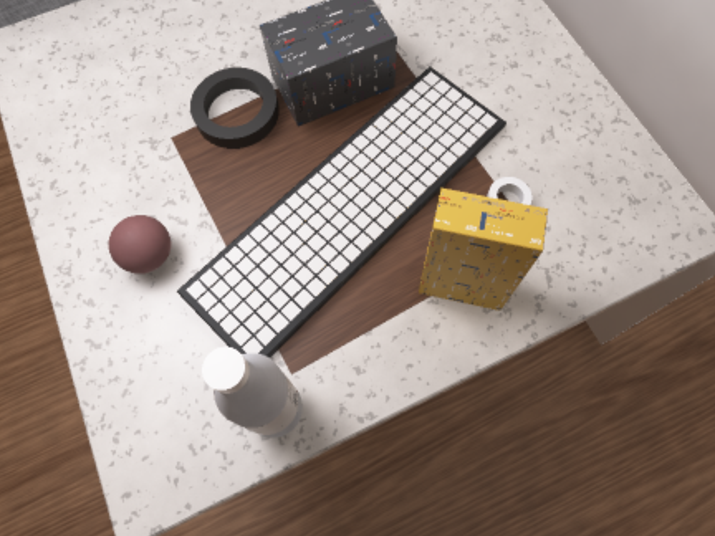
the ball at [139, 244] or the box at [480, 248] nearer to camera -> box
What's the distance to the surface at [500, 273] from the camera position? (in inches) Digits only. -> 22.1
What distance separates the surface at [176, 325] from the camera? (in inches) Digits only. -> 26.5
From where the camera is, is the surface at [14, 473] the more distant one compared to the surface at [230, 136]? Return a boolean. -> True
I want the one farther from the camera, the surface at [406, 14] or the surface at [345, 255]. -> surface at [406, 14]
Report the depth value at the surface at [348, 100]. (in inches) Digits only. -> 29.6
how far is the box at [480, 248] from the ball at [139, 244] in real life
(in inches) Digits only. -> 14.3
